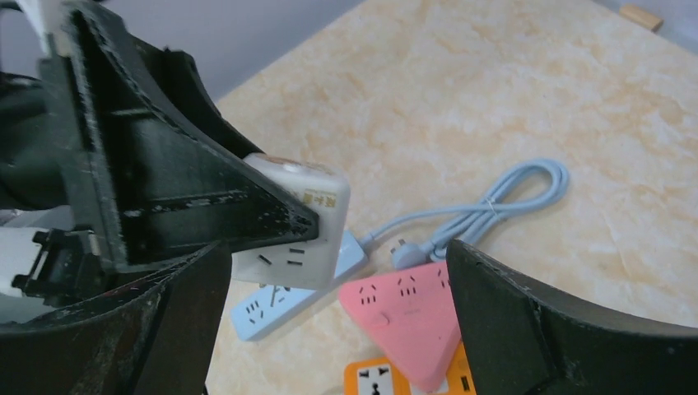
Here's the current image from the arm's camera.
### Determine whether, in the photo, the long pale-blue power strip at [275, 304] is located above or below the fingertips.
below

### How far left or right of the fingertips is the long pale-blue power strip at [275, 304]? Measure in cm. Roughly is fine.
8 to the left

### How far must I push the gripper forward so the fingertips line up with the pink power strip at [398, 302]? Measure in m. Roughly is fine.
0.07

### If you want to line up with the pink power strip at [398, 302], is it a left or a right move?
right

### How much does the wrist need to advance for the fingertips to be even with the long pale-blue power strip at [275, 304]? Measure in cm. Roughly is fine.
9

